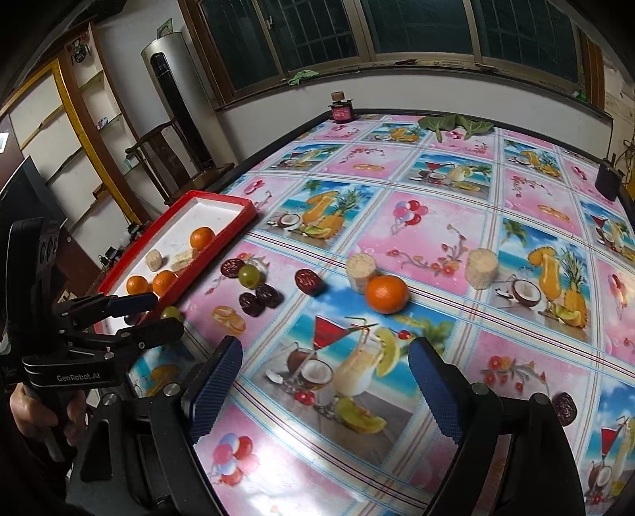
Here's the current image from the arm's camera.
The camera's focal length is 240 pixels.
<question>Check: the spot at pixel x=428, y=388 nearer than 0.19 meters to camera? (Y/N)</question>
<answer>Y</answer>
<question>Which object lies further away from the lens, the spot at pixel x=253, y=152 or the spot at pixel x=364, y=159?</question>
<answer>the spot at pixel x=253, y=152</answer>
<question>Need depth of the spot at pixel x=209, y=278 from the camera. Roughly is fine.</question>
<answer>0.29 meters</answer>
<question>How long would a straight line from the spot at pixel x=400, y=116 to the spot at pixel x=253, y=152 be? Roughly is fine.</question>
<answer>1.74 meters</answer>
